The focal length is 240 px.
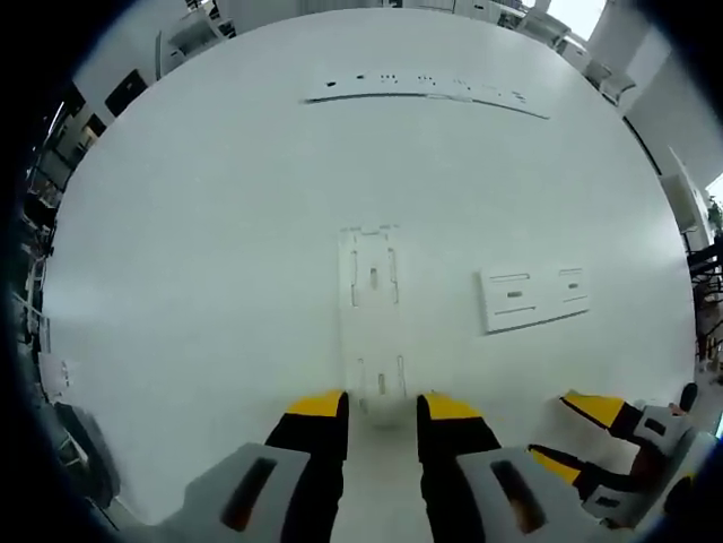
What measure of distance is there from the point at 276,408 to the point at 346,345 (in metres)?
0.073

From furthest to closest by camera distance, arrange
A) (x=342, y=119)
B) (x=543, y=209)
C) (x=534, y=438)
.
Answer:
(x=342, y=119), (x=543, y=209), (x=534, y=438)

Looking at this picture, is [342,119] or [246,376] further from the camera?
[342,119]

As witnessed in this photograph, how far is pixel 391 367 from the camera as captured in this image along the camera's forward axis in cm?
15.4

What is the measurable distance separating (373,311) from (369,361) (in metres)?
0.034

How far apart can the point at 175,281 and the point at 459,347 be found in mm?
253

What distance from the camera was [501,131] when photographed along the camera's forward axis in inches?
8.21

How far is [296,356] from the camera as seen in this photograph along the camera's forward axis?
0.507ft

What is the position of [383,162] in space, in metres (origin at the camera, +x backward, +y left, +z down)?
(-0.192, -0.005, -0.103)

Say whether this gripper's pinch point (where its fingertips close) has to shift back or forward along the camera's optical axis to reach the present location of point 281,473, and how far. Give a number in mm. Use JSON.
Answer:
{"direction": "back", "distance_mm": 80}

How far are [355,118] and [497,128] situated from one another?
0.162m

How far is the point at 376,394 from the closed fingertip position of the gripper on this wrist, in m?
0.036

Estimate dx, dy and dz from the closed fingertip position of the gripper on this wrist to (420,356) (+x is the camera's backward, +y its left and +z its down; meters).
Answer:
(-0.031, -0.032, 0.001)

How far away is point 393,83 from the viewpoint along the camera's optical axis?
226mm

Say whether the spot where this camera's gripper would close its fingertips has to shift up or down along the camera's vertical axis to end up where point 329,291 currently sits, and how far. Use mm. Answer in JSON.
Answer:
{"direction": "up", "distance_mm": 43}

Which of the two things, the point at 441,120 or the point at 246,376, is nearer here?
the point at 246,376

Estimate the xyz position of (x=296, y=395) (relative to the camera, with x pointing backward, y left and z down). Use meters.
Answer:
(-0.148, 0.057, 0.081)

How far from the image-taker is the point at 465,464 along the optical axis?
1.96 inches

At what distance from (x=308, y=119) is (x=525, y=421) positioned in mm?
354

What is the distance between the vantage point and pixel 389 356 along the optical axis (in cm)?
15.5

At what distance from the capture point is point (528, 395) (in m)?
0.146

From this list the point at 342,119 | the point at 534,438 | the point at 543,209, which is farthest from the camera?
the point at 342,119

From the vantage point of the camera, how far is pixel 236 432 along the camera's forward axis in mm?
138

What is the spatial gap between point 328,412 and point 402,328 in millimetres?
85

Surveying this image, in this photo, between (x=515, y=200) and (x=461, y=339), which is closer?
(x=461, y=339)

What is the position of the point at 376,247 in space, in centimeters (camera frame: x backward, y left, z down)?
(-17.3, 0.0, -2.4)

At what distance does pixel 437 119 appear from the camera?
0.686 feet
